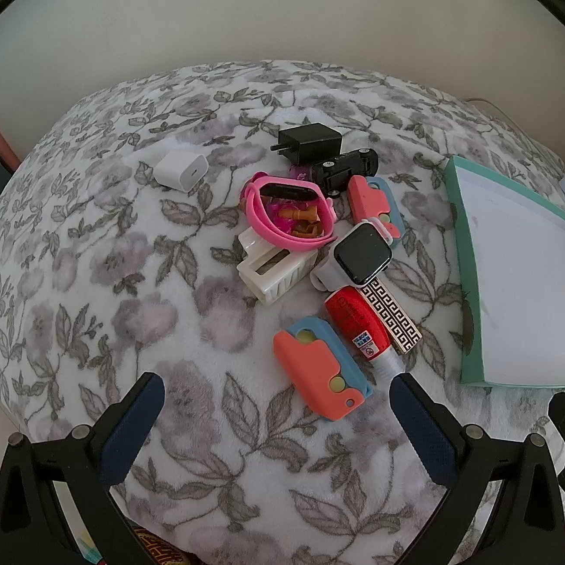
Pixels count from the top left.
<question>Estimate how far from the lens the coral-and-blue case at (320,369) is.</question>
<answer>~16.0 cm</answer>
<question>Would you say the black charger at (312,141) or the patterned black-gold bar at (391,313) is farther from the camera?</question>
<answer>the black charger</answer>
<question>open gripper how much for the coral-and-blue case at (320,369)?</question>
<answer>~4.1 cm</answer>
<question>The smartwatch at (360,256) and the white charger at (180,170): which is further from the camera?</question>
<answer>the white charger</answer>
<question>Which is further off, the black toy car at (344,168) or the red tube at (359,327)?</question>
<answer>the black toy car</answer>
